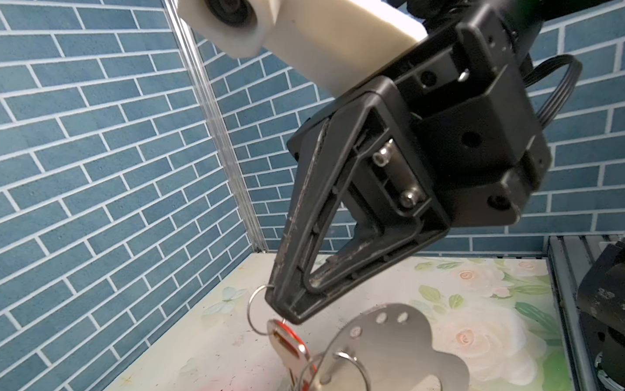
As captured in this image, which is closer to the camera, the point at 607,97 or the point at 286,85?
the point at 607,97

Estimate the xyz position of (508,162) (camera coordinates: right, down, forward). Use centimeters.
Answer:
(6.1, -0.9, 9.9)

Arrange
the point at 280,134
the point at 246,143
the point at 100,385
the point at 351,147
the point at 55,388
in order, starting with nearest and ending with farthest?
1. the point at 351,147
2. the point at 55,388
3. the point at 100,385
4. the point at 280,134
5. the point at 246,143

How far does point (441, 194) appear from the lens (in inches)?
4.69

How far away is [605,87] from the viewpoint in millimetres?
497

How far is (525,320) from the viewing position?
1.413 ft

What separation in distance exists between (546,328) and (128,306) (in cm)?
75.7

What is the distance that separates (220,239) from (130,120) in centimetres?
35.6

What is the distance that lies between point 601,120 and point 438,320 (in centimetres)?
38.2

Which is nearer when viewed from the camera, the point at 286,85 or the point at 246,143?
the point at 286,85

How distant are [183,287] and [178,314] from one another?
6.3 centimetres

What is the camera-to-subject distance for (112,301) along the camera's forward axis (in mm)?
567

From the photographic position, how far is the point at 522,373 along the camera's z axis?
357mm

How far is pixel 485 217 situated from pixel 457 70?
0.047m

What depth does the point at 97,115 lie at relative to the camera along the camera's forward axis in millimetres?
598

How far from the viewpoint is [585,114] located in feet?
1.691

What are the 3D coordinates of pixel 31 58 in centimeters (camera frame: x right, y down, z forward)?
(-49.0, -22.0, 52.0)

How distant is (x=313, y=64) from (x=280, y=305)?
0.311 ft

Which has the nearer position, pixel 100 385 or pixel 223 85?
pixel 100 385

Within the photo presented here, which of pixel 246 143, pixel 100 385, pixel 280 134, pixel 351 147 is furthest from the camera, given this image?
pixel 246 143

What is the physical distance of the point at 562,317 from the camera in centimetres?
42.8

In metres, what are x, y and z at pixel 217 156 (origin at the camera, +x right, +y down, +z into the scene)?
(-0.280, -0.099, 0.861)

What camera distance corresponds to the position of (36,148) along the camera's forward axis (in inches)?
19.78
